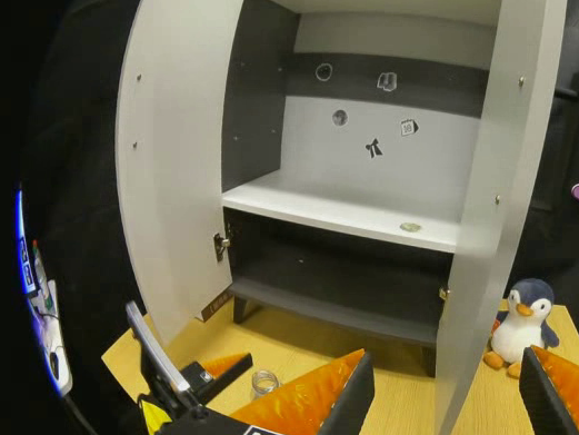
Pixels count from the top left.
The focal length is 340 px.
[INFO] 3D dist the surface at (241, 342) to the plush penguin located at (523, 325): 62 cm.
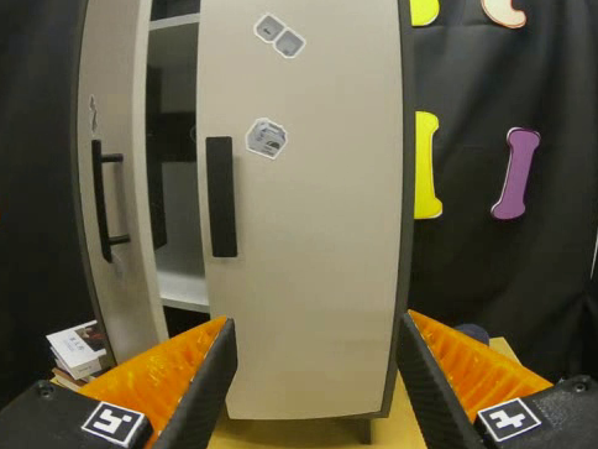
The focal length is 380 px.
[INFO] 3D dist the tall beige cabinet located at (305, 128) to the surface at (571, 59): 100 cm.
